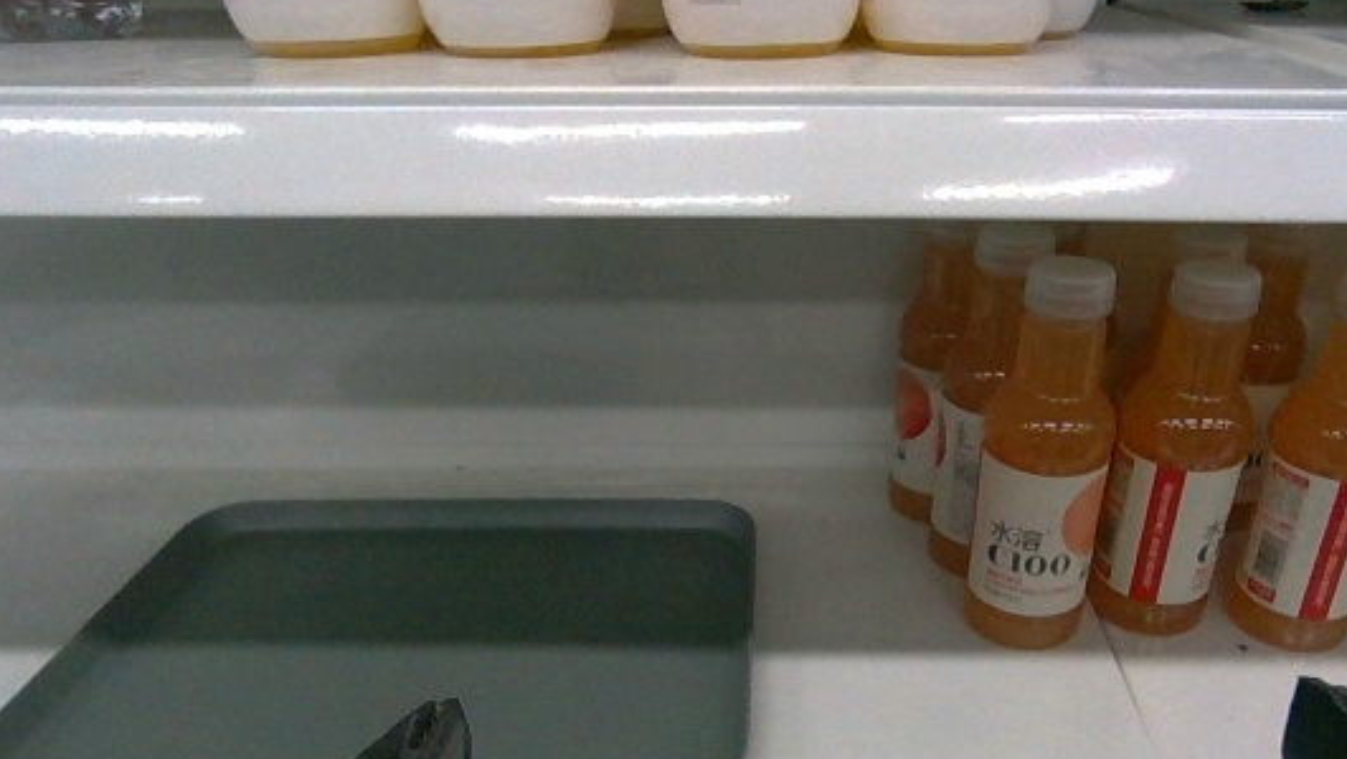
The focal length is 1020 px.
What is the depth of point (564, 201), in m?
0.281
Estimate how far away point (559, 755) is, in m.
0.455
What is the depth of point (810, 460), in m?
0.696
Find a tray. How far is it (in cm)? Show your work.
Pixel: (645, 714)
Edges: (54, 658), (749, 658)
Apparent size = 749 - 54 = 695 px
Physical size ≈ 35.1 cm
Depth = focal length × physical size / apparent size = 1020 × 35.1 / 695 = 51.5 cm
